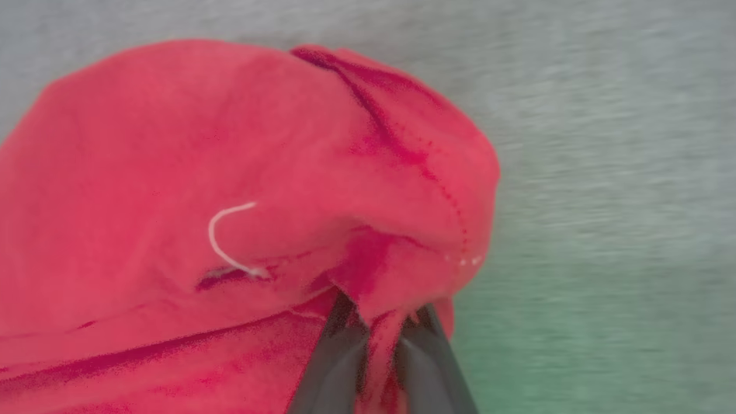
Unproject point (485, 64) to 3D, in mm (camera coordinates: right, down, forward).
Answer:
(36, -44, 116)

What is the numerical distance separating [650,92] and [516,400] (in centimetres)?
9.7

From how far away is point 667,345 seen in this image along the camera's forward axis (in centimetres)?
10.3

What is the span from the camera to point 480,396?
11.5 centimetres

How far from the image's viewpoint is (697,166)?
0.102m

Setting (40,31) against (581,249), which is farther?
(40,31)

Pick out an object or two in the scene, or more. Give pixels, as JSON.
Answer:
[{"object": "garment", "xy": [227, 187]}]

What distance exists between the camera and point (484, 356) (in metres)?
0.114

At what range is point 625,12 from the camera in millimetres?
108

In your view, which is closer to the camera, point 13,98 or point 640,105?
point 640,105

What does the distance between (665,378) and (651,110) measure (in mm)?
75

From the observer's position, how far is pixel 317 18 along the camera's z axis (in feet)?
0.422

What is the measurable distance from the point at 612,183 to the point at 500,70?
4.6cm

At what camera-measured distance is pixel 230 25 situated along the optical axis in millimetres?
136

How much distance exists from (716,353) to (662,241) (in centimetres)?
3.3

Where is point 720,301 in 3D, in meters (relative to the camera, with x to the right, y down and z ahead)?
(0.096, 0.026, 0.100)

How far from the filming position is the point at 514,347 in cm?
11.2
